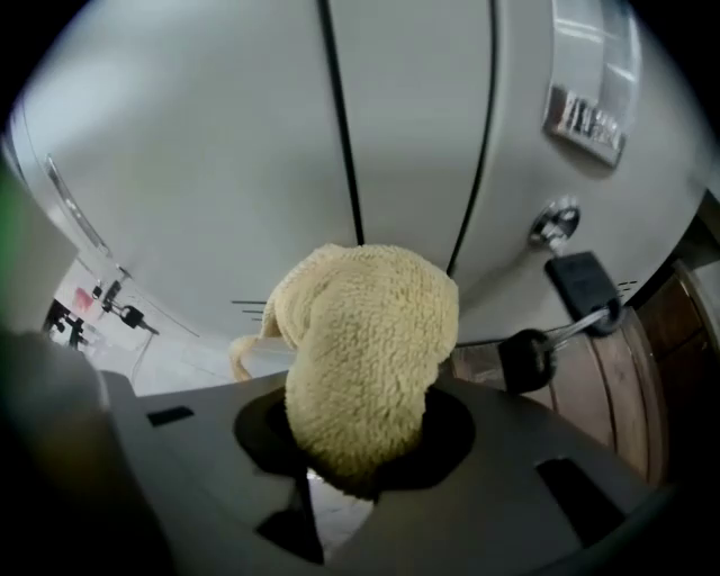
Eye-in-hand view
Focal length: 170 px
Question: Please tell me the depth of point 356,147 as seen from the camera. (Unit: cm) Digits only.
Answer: 3.1

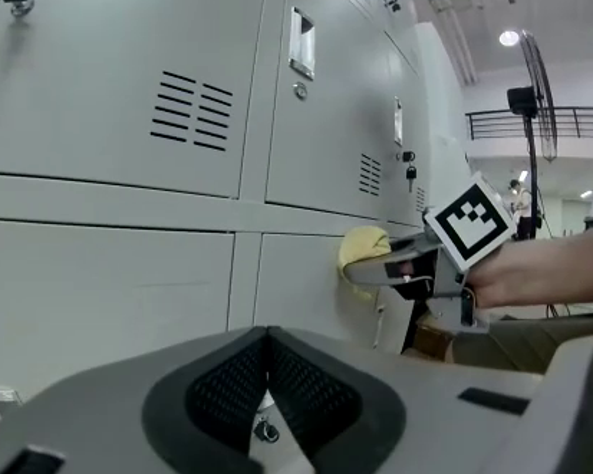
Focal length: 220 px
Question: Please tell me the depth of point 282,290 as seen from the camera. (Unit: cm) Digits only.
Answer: 25.0

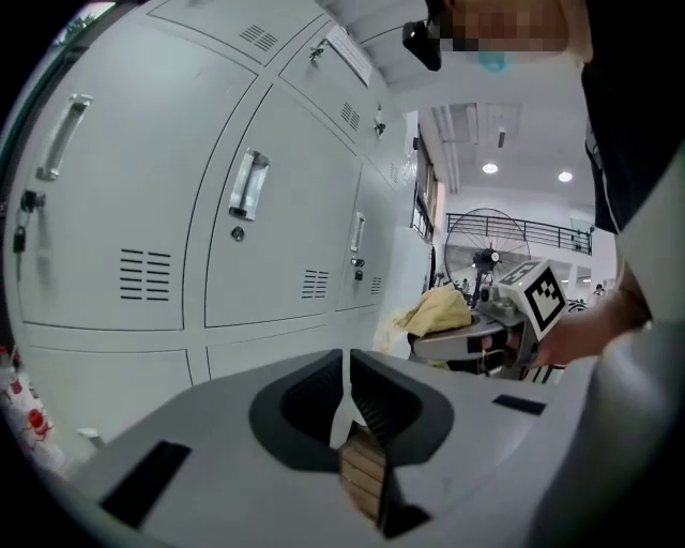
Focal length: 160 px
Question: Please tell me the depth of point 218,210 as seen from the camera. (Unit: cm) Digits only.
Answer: 18.2

